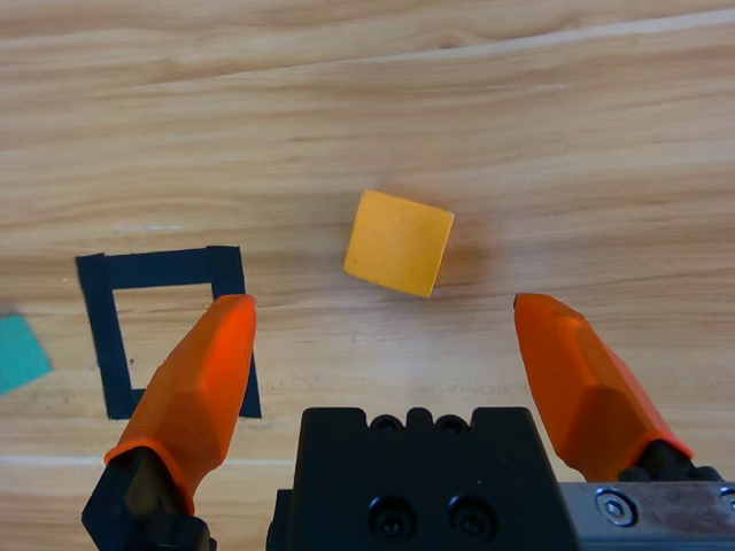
Question: Range to pixel <704, 439>?
(A) 23cm
(B) 15cm
Answer: (A) 23cm

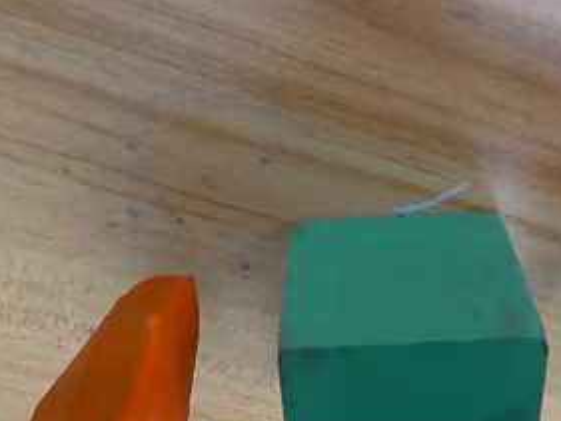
Question: Range to pixel <188, 38>?
(A) 14cm
(B) 8cm
Answer: (A) 14cm

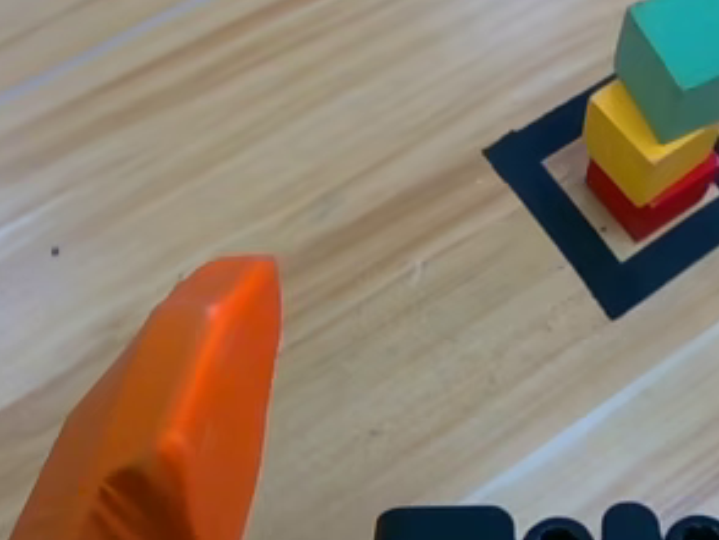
Question: Range to pixel <152, 235>?
(A) 45cm
(B) 64cm
Answer: (A) 45cm

